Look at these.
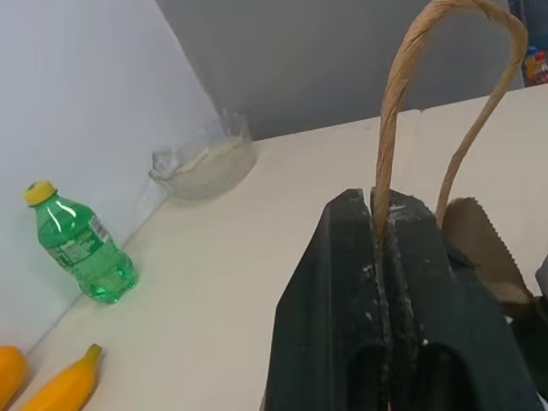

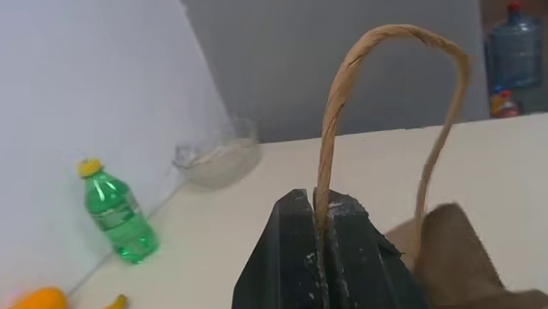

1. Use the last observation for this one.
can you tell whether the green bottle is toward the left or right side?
Left.
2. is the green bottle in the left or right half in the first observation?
Left.
